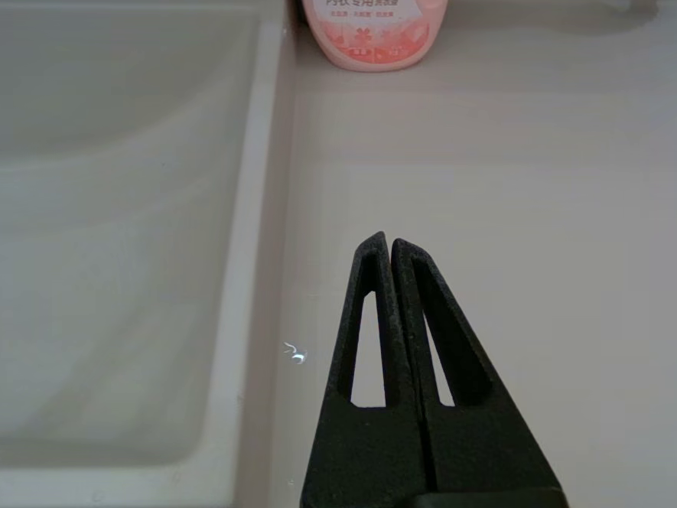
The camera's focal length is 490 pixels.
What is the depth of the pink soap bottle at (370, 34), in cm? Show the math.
Real size ≈ 9.5 cm
Edges: (312, 34), (437, 34)
Apparent size = 437 - 312 = 125 px
Distance = focal length × real size / apparent size = 490 × 9.5 / 125 = 37.2 cm
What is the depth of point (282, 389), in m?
0.269
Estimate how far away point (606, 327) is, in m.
0.286
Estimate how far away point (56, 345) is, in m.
0.325
